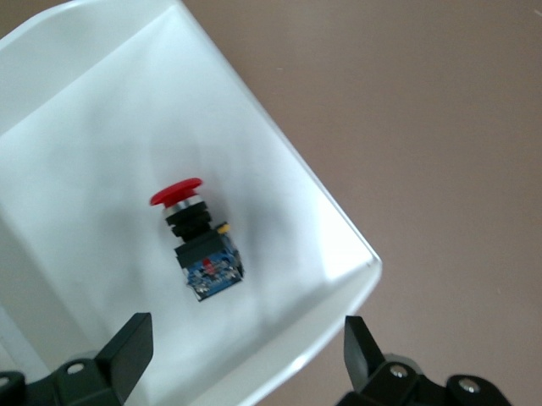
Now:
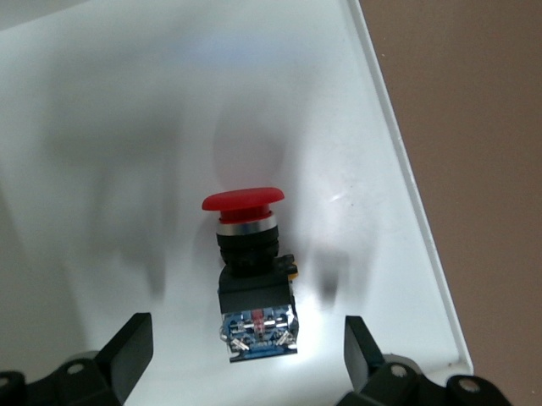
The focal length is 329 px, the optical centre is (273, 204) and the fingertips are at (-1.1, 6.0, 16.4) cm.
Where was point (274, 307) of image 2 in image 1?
[215, 253]
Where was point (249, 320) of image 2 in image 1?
[201, 267]
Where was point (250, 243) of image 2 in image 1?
[185, 215]
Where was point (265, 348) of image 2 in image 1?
[219, 284]
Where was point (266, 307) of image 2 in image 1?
[210, 255]
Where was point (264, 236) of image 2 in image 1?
[195, 209]
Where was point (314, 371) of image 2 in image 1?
[263, 290]
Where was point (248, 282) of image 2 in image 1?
[193, 242]
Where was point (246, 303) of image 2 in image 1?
[196, 256]
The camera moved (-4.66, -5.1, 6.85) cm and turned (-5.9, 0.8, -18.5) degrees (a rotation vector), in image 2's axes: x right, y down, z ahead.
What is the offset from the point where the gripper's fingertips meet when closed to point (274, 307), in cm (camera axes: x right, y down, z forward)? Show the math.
In image 1: (215, 253)
Lens distortion: small
With the camera's turn undone = (215, 253) rotated by (5.9, -0.8, 18.5) degrees = (204, 198)
Disparity in y = 198 - 307 = -109 px
Pixels from centre = 198 - 204 = -6 px
Depth = (focal length * move down - pixels from centre * move ahead) / disparity = (329 * (-5.1) - (-6) * 6.85) / (-109) = (-1677.9 - (-41.1)) / (-109) = -1636.8 / (-109) = 15.0 cm
Right of the camera = (x - centre x) * depth / focal length = (274 - 273) * 15.0 / 329 = 0.0 cm
Down from the camera = (y - centre y) * depth / focal length = (307 - 204) * 15.0 / 329 = 4.7 cm
Offset = (right, down, depth) - fingertips = (0.0, 4.7, 15.0) - (-1.1, 6.0, 16.4) = (1.1, -1.3, -1.4) cm
Between the fingers? maybe
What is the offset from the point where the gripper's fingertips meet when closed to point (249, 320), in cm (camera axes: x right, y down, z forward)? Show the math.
In image 1: (201, 267)
Lens distortion: small
With the camera's turn undone = (201, 267) rotated by (5.9, -0.8, 18.5) degrees = (186, 207)
Disparity in y = 207 - 320 = -113 px
Pixels from centre = 207 - 204 = 3 px
Depth = (focal length * move down - pixels from centre * move ahead) / disparity = (329 * (-5.1) - 3 * 6.85) / (-113) = (-1677.9 - 20.55) / (-113) = -1698.45 / (-113) = 15.0 cm
Right of the camera = (x - centre x) * depth / focal length = (249 - 273) * 15.0 / 329 = -1.1 cm
Down from the camera = (y - centre y) * depth / focal length = (320 - 204) * 15.0 / 329 = 5.3 cm
Offset = (right, down, depth) - fingertips = (-1.1, 5.3, 15.0) - (-1.1, 6.0, 16.4) = (0.0, -0.7, -1.4) cm
Between the fingers? yes
